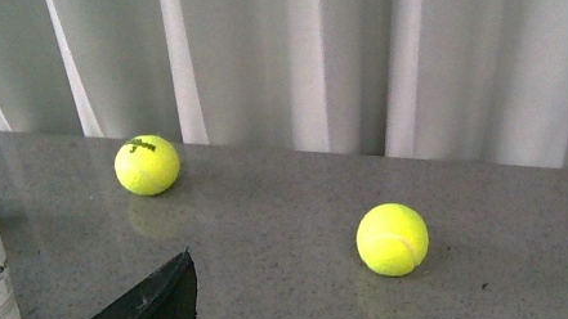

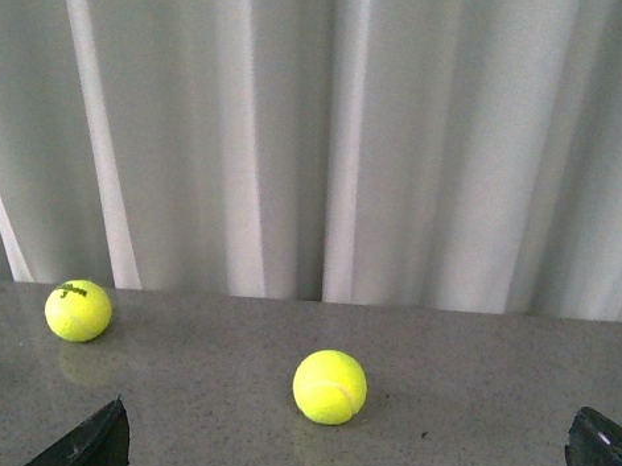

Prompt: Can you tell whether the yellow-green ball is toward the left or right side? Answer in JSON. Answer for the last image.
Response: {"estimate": "left"}

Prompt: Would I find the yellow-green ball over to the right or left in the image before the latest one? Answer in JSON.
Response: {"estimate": "left"}

